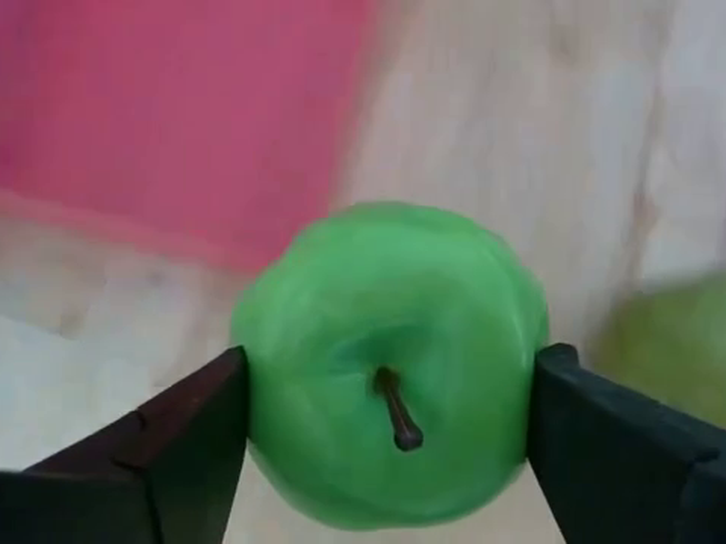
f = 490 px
the point at (660, 383) camera depth (cm)	17.7
the point at (687, 35) camera distance (cm)	28.3
distance between the point at (176, 437) and the point at (687, 35) (cm)	33.7
